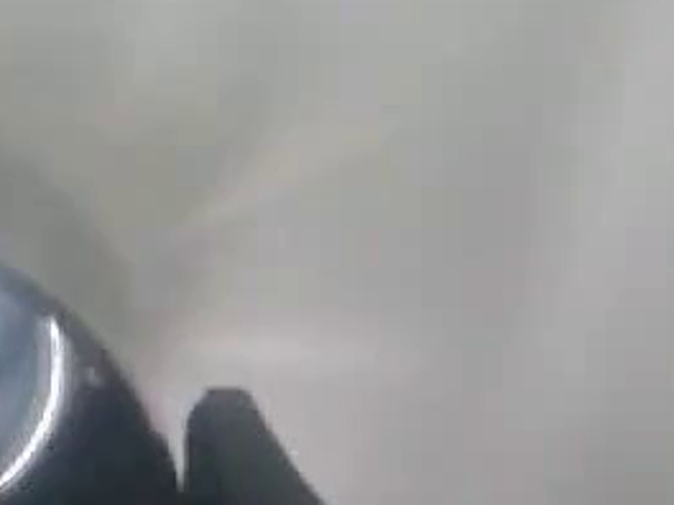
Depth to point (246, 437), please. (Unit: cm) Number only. 10.4
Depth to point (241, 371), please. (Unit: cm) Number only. 18.1
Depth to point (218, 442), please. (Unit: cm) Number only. 10.2
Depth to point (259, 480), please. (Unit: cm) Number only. 9.5
